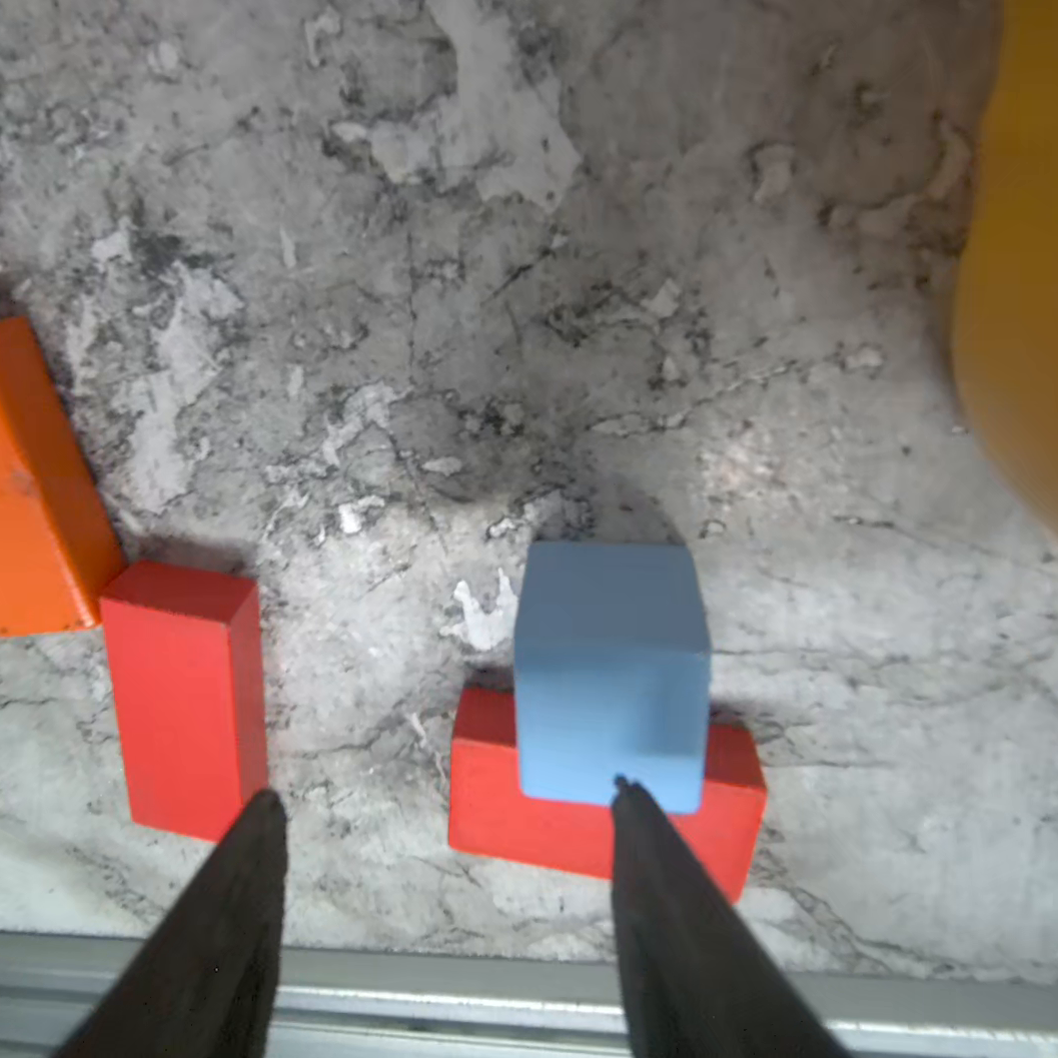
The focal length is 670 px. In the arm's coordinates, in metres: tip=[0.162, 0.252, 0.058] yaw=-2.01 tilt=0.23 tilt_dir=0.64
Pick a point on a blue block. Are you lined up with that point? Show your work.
Blue block: pixel (612, 633)
Where the gripper would land: (503, 631)
Offset right in the picture ≈ 0.019 m
Offset up in the picture ≈ 0.020 m
Picture right, in the arm's axes = (cos(yaw), sin(yaw)) = (cos(-2.01), sin(-2.01)) = (-0.425, -0.905)
Picture up, in the arm's axes = (-sin(yaw), cos(yaw)) = (0.905, -0.425)
Move = offset right × picture right + offset up × picture up = 0.019 × (-0.425, -0.905) + 0.020 × (0.905, -0.425) = (0.010, -0.026) m
Goal = tip + move = (0.162, 0.252) + (0.010, -0.026) = (0.172, 0.226) m
Length of the move = √(0.010² + (-0.026)²) = 0.028 m
Lined up (within 0.02 m)? 0.028 ≥ 0.02, so no
